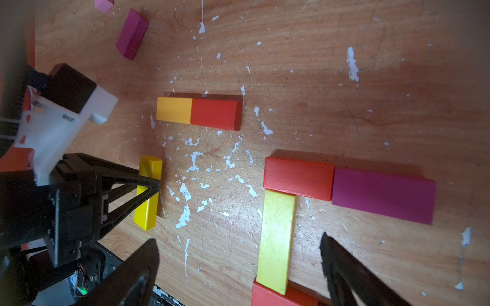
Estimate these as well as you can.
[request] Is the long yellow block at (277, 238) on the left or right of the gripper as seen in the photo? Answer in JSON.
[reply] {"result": "right"}
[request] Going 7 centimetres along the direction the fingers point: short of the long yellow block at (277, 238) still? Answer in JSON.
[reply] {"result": false}
